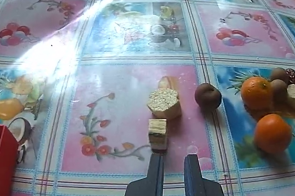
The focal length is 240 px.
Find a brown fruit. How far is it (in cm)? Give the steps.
Position in the image: (208, 96)
Edges: (201, 84), (215, 111)
Apparent span = √((215 - 201)² + (111 - 84)²) = 30 px
Actual span ≈ 2.8 cm
Depth = focal length × actual span / apparent span = 240 × 2.8 / 30 = 22.4 cm
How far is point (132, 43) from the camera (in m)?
0.28
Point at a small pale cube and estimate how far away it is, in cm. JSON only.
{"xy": [157, 131], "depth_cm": 18.2}
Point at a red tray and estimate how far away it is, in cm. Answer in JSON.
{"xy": [0, 162], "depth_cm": 14.3}
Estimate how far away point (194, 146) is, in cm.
20.1
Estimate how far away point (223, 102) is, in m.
0.23
